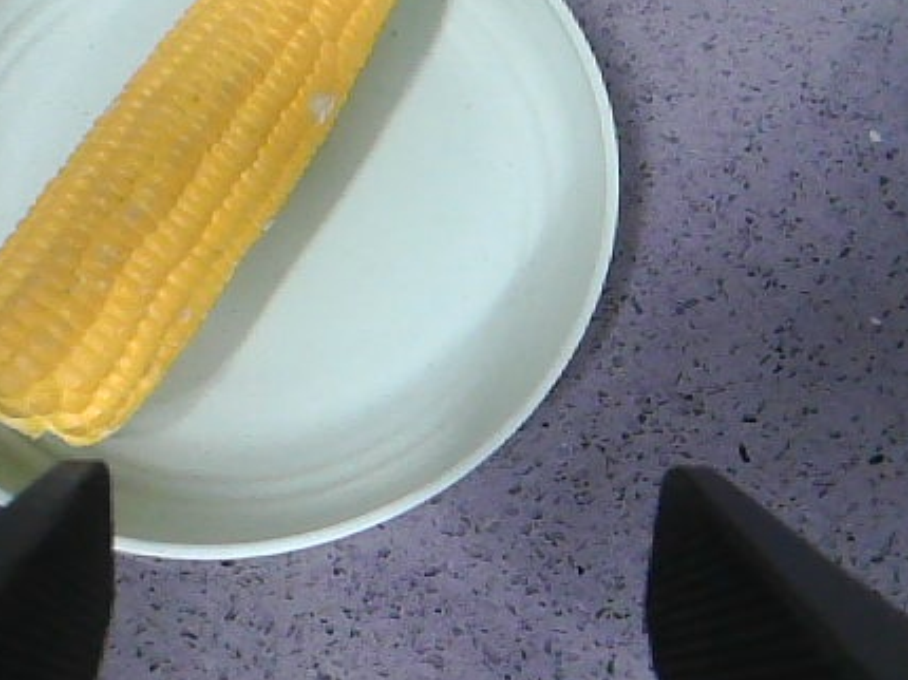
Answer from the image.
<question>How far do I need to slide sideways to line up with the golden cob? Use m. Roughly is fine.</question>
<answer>0.07m to the left.</answer>
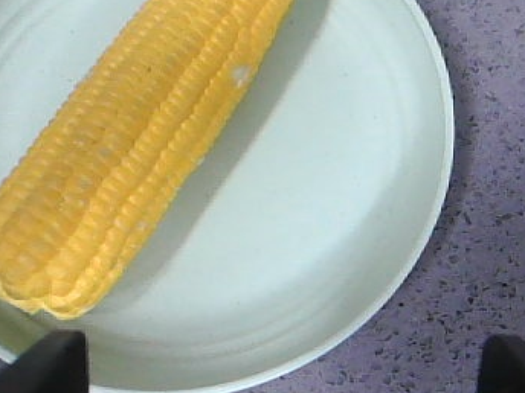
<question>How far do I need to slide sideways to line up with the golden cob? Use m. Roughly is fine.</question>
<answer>0.07m to the left.</answer>
